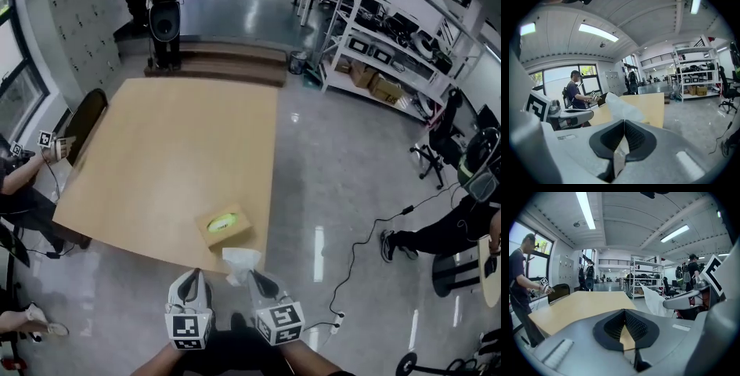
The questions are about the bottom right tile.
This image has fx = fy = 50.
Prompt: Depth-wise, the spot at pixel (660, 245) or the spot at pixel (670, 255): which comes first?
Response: spot at pixel (660, 245)

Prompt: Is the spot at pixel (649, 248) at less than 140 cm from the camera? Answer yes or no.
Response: No

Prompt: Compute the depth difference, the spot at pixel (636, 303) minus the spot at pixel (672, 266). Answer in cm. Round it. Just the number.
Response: -240

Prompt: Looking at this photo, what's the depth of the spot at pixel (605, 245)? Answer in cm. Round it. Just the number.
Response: 217

